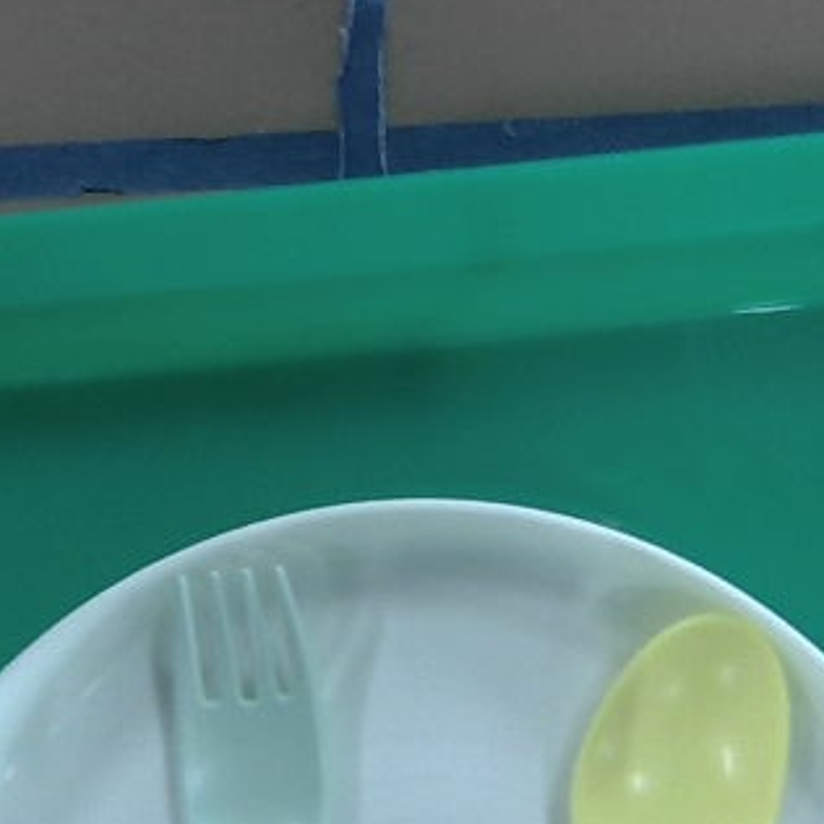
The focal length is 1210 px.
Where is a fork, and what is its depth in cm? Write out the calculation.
Position in the image: (251, 760)
Edges: (172, 796), (320, 781)
Apparent size = √((320 - 172)² + (796 - 781)²) = 149 px
Real size ≈ 2.6 cm
Distance = focal length × real size / apparent size = 1210 × 2.6 / 149 = 21.1 cm
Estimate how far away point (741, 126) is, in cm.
22.3
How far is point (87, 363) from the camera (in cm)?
21.3
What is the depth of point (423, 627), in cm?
21.0
